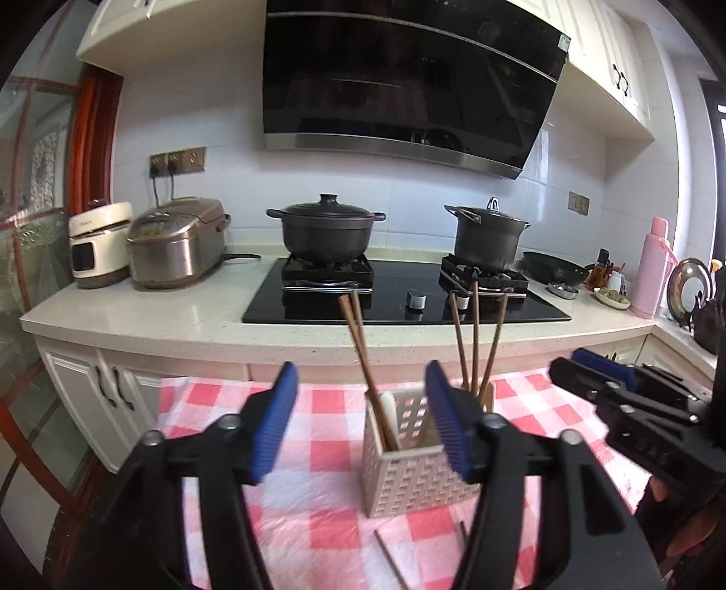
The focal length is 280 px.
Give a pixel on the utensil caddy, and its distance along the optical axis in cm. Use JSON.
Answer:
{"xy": [419, 476], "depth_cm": 21.9}

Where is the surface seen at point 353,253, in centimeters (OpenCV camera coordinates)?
(-2.0, -10.6, 65.4)

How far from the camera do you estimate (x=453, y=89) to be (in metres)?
0.622

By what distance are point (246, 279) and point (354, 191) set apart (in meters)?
0.484

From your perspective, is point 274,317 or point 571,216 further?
point 571,216

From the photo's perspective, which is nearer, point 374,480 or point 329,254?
point 374,480

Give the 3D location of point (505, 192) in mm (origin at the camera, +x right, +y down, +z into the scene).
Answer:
(588, -437, 983)

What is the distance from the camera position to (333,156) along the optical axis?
2.845 feet

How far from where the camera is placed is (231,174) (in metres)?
0.838

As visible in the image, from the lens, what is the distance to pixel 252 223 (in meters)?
0.918

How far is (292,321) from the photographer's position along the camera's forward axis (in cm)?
50.1

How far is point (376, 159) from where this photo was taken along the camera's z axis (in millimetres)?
889

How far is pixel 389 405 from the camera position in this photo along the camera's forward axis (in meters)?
0.261

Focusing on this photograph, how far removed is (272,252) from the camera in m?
0.942

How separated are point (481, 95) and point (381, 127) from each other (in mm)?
336

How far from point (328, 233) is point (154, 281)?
0.457 metres

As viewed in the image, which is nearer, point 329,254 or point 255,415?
point 255,415

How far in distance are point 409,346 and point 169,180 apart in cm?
100.8
